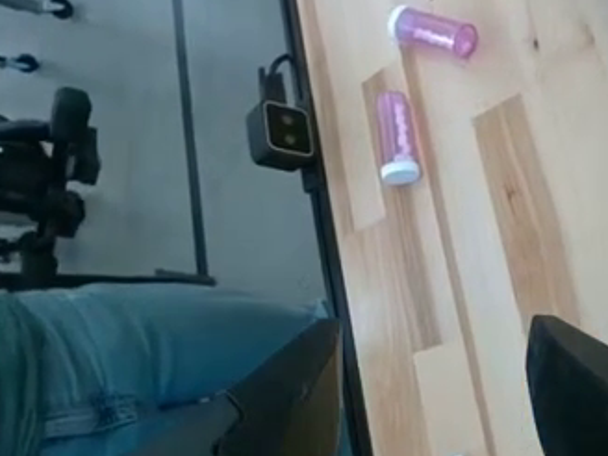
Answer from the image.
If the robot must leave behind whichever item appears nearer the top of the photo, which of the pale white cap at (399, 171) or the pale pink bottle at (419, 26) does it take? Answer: the pale white cap
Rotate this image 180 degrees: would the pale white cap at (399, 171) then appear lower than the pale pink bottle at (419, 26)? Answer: no
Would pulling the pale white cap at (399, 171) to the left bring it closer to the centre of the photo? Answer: yes
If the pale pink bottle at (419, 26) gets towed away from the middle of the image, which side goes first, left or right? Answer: right
